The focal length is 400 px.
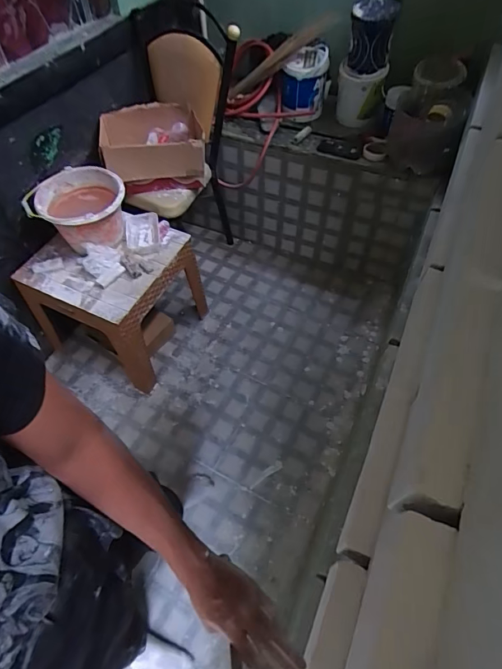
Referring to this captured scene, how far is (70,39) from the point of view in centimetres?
126.2

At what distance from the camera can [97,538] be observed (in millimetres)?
465

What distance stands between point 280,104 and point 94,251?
1.004 metres

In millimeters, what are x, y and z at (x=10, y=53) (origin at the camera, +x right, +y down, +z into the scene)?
(-683, -796, 1166)

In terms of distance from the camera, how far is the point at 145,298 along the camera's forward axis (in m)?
1.346

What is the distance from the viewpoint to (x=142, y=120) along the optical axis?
1529 millimetres

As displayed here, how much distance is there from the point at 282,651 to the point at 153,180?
4.693 ft

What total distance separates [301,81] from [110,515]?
5.629 feet

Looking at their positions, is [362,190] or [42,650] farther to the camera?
[362,190]

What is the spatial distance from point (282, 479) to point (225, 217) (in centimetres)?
126.0

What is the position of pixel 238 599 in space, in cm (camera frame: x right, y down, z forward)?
(-1.6, 33.3, 49.2)

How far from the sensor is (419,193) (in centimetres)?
156.1

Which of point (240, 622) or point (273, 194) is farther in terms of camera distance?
point (273, 194)

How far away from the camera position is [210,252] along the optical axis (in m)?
2.049

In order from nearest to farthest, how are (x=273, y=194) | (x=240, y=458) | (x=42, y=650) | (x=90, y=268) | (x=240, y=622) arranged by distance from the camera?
(x=42, y=650) → (x=240, y=622) → (x=90, y=268) → (x=240, y=458) → (x=273, y=194)

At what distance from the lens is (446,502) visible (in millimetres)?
334

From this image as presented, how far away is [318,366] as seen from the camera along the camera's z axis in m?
1.700

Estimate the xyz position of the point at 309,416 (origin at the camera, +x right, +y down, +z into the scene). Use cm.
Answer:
(22.8, 32.2, 157.2)

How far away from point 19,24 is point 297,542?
175.4 cm

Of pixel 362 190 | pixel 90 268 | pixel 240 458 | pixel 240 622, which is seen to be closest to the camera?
pixel 240 622

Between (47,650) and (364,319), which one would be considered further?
(364,319)

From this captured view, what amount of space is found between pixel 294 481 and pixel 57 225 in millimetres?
1157

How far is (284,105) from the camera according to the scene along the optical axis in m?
1.700
